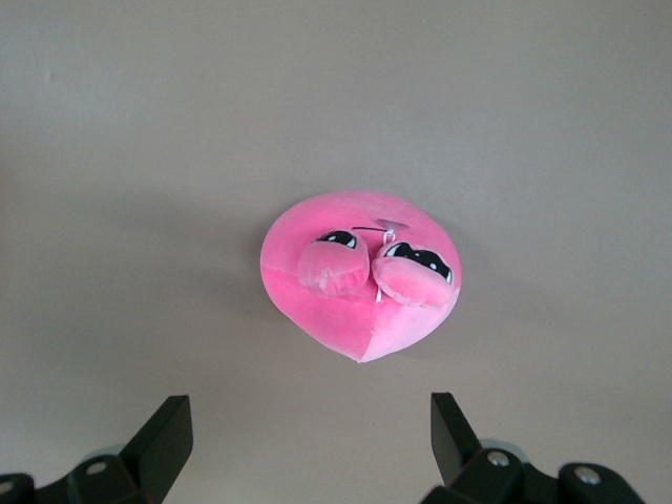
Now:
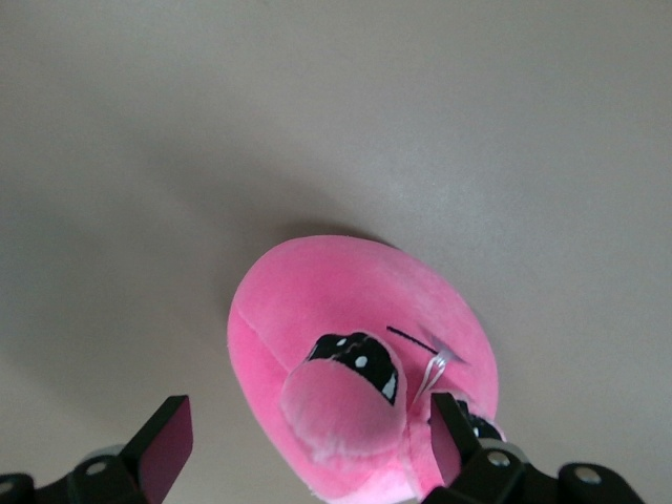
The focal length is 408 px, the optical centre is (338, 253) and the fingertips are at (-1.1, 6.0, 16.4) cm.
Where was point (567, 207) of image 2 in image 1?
[460, 115]
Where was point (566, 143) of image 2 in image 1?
[438, 74]
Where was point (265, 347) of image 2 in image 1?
[286, 273]
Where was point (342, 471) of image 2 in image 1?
[359, 320]
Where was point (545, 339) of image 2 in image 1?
[489, 212]
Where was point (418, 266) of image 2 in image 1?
[366, 192]
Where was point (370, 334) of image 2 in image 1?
[337, 230]
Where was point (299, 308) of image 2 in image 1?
[297, 240]
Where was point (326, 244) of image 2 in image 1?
[302, 204]
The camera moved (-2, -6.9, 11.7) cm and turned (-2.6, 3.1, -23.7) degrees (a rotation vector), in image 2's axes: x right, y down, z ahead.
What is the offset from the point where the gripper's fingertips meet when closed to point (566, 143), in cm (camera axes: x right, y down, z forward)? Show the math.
Same point in image 1: (438, 74)
Lens distortion: small
Corrected for the turn = (438, 74) rotated by (2.6, -3.1, 23.7) degrees = (484, 107)
Shift in x = 484 - 566 = -82 px
Pixels from centre = 484 - 338 = 146 px
Depth = (focal length * move right - pixels from centre * move ahead) / shift = (408 * (-2) - 146 * 11.7) / (-82) = (-816 - 1708.2) / (-82) = -2524.2 / (-82) = 30.8 cm
Right of the camera ~ 17.4 cm
Down from the camera ~ -8.5 cm
Offset = (right, down, depth) - fingertips = (17.4, -8.5, 30.8) - (-1.1, 6.0, 16.4) = (18.5, -14.5, 14.4) cm
Would the fingertips close on that exact spot? no
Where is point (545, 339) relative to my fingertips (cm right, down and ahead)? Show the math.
Same point in image 1: (489, 212)
Lens distortion: small
Corrected for the turn = (489, 212) rotated by (2.6, -3.1, 23.7) degrees = (473, 253)
Shift in y = 253 - 339 = -86 px
Pixels from centre = 253 - 253 = 0 px
Depth = (focal length * move down - pixels from centre * move ahead) / shift = (408 * (-6.9) - 0 * 11.7) / (-86) = (-2815.2 - 0) / (-86) = -2815.2 / (-86) = 32.7 cm
Right of the camera ~ 16.7 cm
Down from the camera ~ 7.0 cm
Offset = (right, down, depth) - fingertips = (16.7, 7.0, 32.7) - (-1.1, 6.0, 16.4) = (17.8, 1.0, 16.3) cm
Would the fingertips close on that exact spot? no
